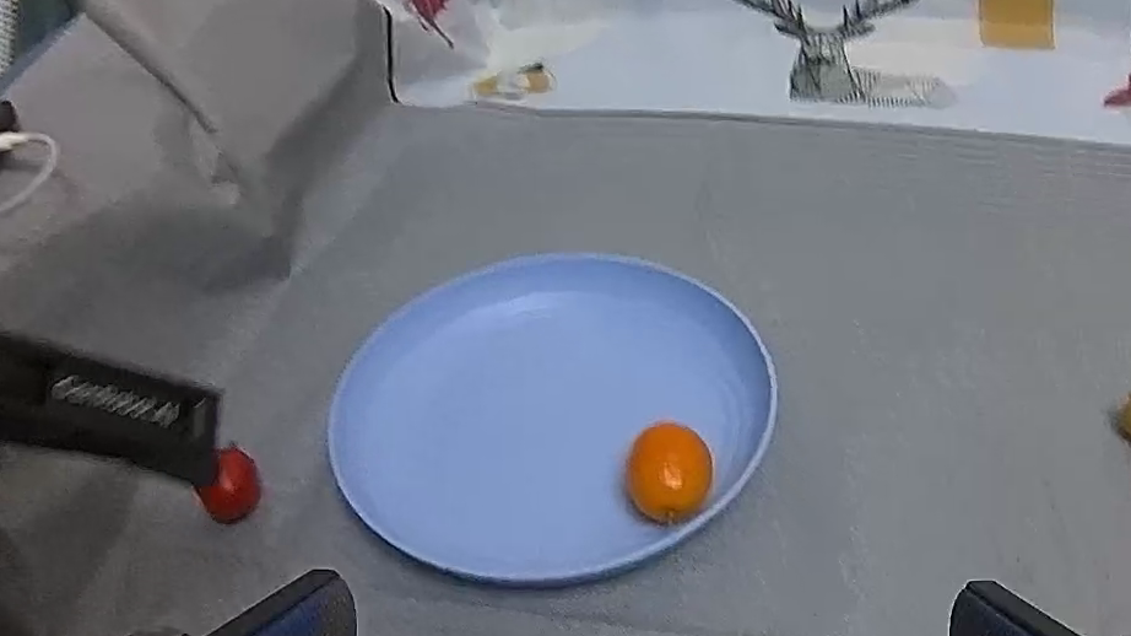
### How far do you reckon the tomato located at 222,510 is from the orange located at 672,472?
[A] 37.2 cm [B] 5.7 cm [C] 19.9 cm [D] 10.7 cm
C

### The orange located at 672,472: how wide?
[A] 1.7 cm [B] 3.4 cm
B

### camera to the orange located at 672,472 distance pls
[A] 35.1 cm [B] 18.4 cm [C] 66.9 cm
A

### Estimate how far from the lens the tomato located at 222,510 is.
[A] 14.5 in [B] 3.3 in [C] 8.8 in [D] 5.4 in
A

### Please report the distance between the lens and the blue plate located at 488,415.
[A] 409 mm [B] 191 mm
A

